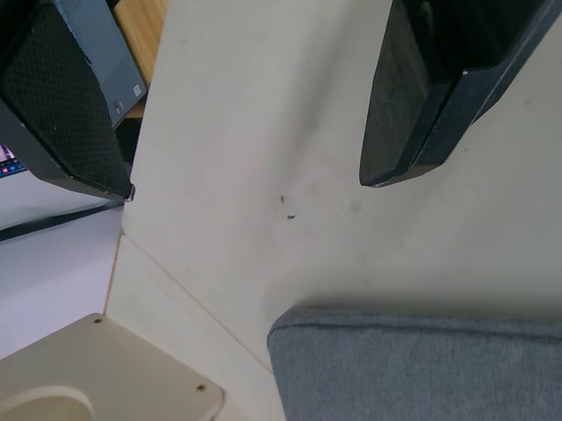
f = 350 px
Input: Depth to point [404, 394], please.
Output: Somewhere near 6.5 inches.
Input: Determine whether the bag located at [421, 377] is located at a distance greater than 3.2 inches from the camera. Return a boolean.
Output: true
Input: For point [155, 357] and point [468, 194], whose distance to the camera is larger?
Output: Point [155, 357] is further.
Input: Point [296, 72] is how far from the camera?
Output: About 7.1 inches.
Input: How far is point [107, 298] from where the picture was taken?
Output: Depth: 15.1 inches.
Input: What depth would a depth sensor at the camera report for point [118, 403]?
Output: Around 11.5 inches.
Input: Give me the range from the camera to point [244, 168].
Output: Its depth is about 8.6 inches.
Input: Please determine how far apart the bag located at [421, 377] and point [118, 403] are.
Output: It's about 10.2 inches.
